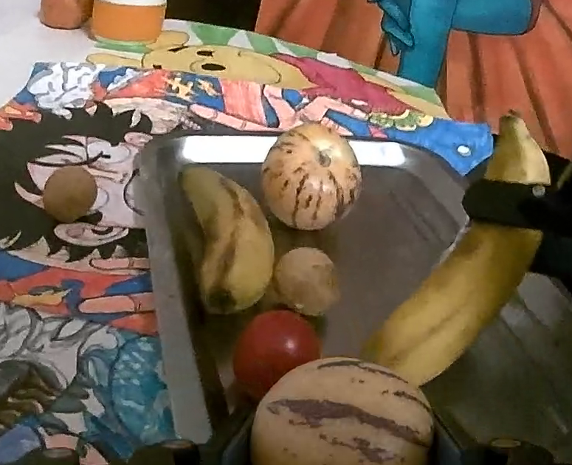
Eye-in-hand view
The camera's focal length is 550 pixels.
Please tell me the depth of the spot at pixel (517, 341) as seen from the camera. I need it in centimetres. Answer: 24.0 cm
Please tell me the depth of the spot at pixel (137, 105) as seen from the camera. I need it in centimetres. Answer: 38.2 cm
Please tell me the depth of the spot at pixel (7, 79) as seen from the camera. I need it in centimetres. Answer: 40.3 cm
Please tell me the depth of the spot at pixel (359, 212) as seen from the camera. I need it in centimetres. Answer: 31.3 cm
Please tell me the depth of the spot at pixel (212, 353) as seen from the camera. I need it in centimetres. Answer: 19.8 cm
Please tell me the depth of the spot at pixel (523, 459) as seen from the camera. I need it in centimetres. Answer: 8.5 cm
